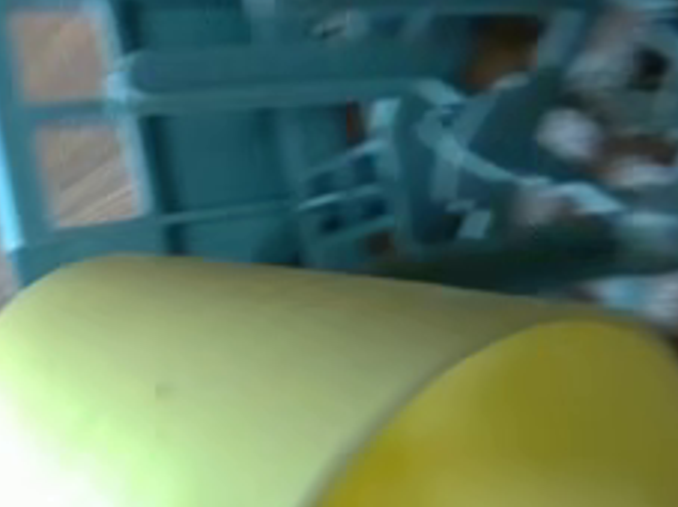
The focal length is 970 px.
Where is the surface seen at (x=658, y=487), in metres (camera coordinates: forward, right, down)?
(0.132, 0.040, 0.030)

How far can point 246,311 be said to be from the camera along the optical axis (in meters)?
0.107

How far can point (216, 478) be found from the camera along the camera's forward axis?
8.5 centimetres

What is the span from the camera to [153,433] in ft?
0.306

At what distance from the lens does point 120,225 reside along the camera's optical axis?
0.240 meters

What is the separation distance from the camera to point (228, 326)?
0.103 metres

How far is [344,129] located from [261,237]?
3.7 cm

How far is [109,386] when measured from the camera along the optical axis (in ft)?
0.340

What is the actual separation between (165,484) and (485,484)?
6.7 centimetres

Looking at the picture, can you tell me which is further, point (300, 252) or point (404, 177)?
point (300, 252)

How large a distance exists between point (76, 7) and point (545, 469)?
0.177 metres

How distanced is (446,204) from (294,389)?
15.8cm

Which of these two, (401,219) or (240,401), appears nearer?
(240,401)

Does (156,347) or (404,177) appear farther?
(404,177)

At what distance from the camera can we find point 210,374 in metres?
0.096

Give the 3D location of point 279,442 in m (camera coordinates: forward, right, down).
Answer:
(0.084, -0.005, 0.016)

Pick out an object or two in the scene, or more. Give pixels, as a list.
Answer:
- cup [306,502]

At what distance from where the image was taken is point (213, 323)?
0.105 m
